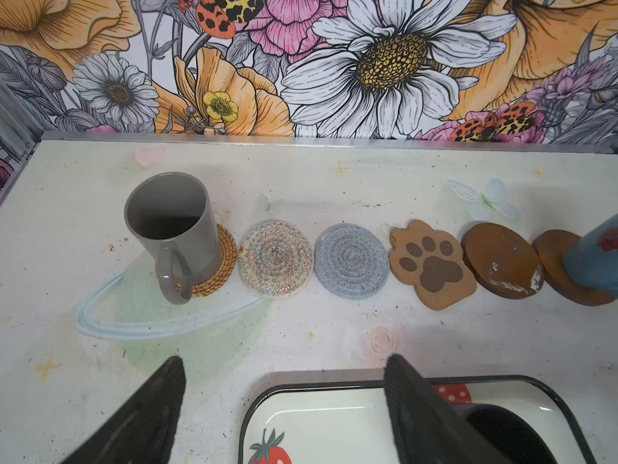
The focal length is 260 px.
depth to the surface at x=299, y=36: 14.6 in
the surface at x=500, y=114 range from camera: 20.7 in
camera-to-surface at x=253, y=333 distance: 12.4 in
